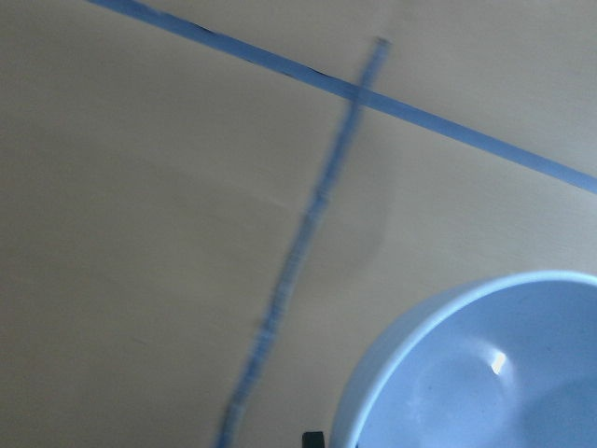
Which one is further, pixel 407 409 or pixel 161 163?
pixel 161 163

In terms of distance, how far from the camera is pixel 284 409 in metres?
0.270

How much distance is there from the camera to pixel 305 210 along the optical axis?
262 mm

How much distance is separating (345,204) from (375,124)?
0.052 metres

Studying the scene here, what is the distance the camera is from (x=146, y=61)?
0.244m

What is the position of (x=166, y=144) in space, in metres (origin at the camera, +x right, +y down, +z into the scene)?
(-0.076, -0.047, 0.249)

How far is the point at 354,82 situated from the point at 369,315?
143 millimetres

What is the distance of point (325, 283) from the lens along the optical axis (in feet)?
0.875

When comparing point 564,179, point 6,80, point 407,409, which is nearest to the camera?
point 407,409

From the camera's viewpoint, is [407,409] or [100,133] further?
[100,133]

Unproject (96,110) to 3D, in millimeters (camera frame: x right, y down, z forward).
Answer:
(-113, -65, 243)

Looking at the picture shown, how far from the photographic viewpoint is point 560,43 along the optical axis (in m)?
0.274

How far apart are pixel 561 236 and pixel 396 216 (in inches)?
4.45

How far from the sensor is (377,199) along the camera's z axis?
0.267 metres

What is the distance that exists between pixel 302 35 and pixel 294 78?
25 millimetres

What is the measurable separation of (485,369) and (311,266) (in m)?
0.110

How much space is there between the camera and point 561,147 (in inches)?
11.01

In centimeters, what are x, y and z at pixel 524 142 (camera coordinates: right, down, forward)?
(14.4, -5.4, 27.7)

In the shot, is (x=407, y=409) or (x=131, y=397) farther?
(x=131, y=397)

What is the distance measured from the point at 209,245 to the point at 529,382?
0.179 metres

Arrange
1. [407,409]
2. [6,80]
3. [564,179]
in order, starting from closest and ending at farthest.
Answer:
[407,409], [6,80], [564,179]

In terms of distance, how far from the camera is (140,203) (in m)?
0.249

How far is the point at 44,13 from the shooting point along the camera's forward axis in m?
0.235
